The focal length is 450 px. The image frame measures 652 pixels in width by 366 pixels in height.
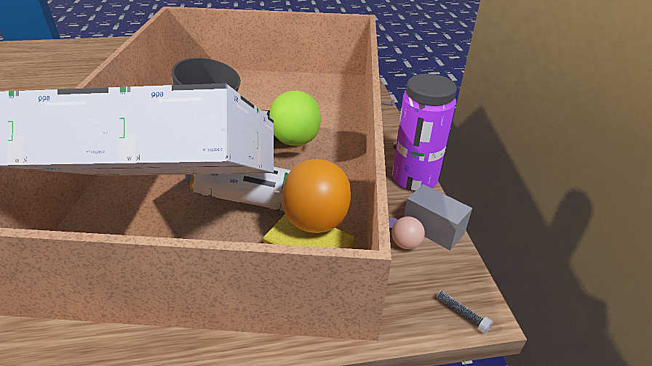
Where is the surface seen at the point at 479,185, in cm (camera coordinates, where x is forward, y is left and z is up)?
(121.6, -41.9, -0.7)

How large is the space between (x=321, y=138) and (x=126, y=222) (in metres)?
0.313

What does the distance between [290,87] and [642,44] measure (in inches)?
22.51

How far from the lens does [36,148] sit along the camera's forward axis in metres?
0.372

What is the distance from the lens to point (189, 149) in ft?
1.174

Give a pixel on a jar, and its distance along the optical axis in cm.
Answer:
(423, 130), 55.4 cm

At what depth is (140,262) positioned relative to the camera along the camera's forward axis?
0.388m

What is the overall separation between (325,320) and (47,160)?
11.04 inches

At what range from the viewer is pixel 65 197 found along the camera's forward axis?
1.844 ft

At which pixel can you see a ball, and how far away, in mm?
(407,232), 512 mm

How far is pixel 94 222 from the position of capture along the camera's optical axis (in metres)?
0.558

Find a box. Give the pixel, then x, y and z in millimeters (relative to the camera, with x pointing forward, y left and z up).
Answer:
(135, 131), at (363, 155, 42)

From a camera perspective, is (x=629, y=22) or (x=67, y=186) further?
(x=629, y=22)

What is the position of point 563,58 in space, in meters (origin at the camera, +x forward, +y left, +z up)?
(0.843, -0.449, 0.236)

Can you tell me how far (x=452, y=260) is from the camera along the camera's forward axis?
0.525 metres

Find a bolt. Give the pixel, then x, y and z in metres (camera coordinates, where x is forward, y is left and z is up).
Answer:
(466,312), at (0.457, -0.143, -0.133)

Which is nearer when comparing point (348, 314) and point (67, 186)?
point (348, 314)

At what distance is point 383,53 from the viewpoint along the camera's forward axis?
2.693 metres

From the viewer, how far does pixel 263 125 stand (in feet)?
1.555

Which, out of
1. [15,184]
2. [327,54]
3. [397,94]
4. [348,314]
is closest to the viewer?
[348,314]

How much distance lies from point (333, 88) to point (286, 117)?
278 mm
